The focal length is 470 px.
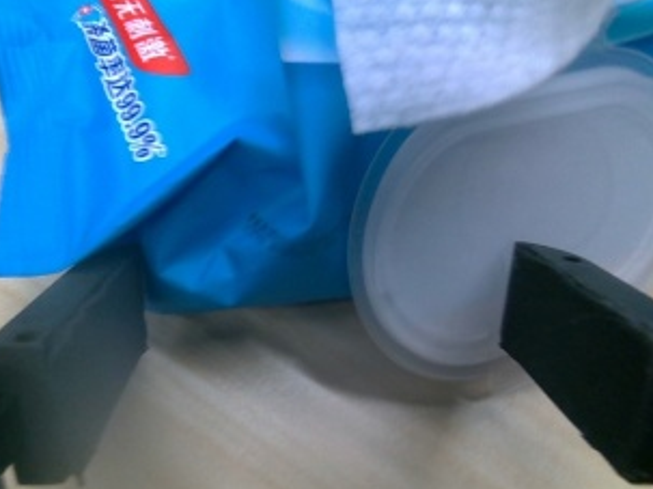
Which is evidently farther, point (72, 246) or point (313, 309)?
point (313, 309)

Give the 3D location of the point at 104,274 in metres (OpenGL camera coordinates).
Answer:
(-0.036, -0.005, -0.074)

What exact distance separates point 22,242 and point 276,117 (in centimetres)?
5.1

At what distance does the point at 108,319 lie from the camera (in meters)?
0.073

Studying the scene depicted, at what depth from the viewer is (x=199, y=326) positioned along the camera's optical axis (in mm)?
112

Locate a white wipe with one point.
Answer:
(462, 35)

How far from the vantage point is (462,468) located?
0.109m

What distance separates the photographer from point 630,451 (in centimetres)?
7.0

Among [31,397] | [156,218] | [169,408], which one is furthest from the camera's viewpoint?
[169,408]

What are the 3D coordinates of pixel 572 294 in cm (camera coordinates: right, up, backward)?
(3.9, -0.8, -7.8)

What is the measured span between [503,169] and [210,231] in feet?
0.173

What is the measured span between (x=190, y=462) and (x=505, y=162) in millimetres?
87

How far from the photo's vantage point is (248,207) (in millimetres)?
92

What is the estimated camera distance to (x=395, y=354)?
0.370 feet

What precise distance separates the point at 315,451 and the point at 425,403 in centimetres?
2.8

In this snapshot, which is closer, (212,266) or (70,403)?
(70,403)

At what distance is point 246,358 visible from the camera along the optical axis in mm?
111

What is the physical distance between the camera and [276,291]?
10.2cm
